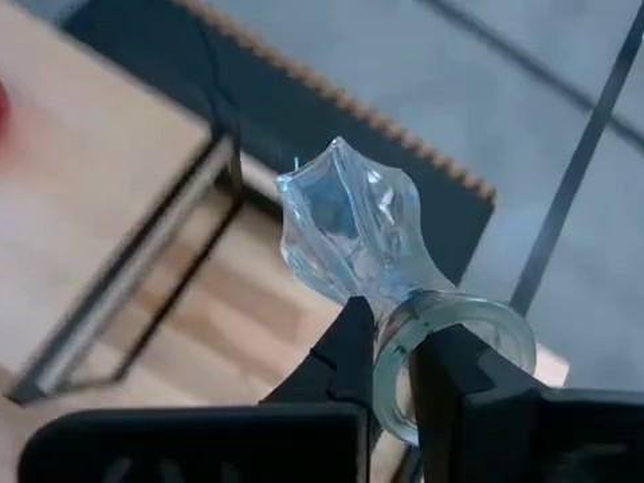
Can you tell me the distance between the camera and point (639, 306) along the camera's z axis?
1486 mm

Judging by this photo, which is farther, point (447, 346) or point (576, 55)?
point (576, 55)

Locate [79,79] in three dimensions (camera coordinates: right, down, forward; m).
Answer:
(-0.170, -0.114, 0.313)

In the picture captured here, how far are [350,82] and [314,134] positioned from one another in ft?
0.828

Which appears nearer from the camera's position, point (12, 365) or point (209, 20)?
point (12, 365)

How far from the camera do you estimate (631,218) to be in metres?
1.568

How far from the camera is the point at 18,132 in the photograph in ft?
0.976

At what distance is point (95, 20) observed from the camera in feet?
4.520

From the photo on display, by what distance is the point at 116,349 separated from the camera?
0.411 meters

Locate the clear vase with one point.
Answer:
(346,230)

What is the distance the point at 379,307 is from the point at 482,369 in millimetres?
34

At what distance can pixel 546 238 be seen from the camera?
1.485 meters

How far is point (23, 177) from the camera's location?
29.2 cm

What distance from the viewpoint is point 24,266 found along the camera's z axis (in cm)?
28.0

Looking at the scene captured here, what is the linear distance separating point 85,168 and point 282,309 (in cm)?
22.2

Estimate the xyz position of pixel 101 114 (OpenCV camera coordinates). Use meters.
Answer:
(-0.153, -0.088, 0.310)

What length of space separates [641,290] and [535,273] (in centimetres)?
43.5

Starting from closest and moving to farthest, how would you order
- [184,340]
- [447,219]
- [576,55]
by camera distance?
[184,340], [447,219], [576,55]
